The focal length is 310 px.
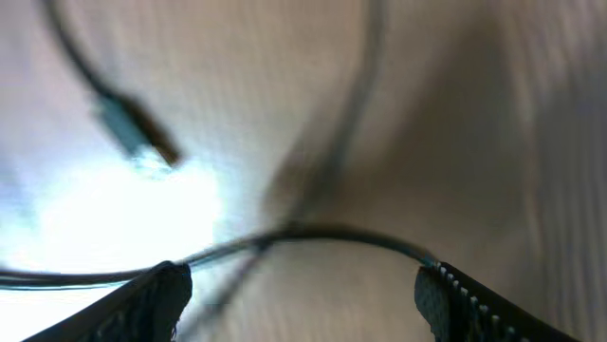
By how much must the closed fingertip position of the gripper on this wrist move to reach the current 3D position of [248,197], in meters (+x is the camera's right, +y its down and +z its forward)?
(-0.027, -0.021, 0.056)

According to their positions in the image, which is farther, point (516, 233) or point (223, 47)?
point (516, 233)

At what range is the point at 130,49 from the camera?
0.461 ft

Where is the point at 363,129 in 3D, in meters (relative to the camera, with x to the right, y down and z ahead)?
(0.028, -0.021, 0.152)

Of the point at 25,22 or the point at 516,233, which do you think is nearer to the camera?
the point at 25,22

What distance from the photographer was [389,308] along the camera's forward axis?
16.3 centimetres

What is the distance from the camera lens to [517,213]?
6.44 inches

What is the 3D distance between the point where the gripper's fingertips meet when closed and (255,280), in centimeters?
6.8

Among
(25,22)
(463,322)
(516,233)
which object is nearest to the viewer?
(463,322)

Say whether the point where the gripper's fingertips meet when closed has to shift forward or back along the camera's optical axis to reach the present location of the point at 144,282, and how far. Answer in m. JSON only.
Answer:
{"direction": "back", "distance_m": 0.018}

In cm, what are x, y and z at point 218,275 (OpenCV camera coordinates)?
(-4.4, 5.2, 15.3)

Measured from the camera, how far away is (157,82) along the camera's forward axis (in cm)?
14.3

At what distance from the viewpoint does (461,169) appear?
0.159 m

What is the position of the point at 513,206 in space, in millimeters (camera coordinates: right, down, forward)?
(111, 19, 163)

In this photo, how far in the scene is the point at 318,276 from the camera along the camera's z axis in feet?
0.518

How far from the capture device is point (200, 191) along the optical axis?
149mm

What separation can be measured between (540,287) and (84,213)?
0.241 meters

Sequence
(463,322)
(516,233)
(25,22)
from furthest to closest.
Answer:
1. (516,233)
2. (25,22)
3. (463,322)

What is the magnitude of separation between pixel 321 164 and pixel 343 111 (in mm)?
28

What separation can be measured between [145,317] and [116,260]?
88 millimetres

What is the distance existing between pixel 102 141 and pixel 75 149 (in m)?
0.013

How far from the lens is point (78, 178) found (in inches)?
5.67

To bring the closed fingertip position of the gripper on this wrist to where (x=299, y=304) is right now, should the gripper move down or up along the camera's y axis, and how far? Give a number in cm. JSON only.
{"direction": "down", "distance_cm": 3.5}

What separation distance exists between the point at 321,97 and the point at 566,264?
16.4 centimetres

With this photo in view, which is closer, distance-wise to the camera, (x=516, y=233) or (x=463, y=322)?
(x=463, y=322)

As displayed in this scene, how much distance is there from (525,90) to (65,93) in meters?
0.225

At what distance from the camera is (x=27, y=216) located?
0.472 feet
